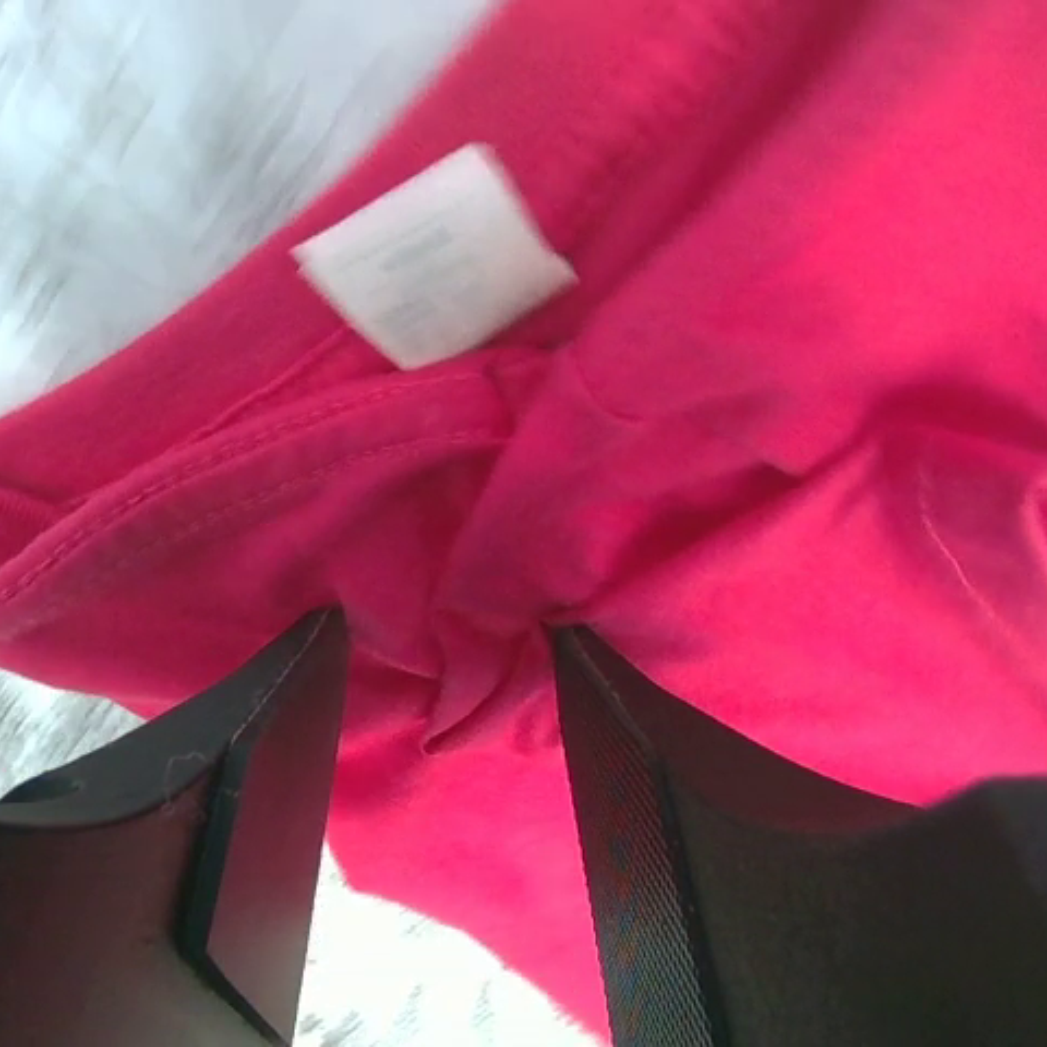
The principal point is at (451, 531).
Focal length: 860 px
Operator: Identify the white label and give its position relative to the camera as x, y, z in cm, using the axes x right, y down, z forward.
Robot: [-0.1, -3.6, 11.3]
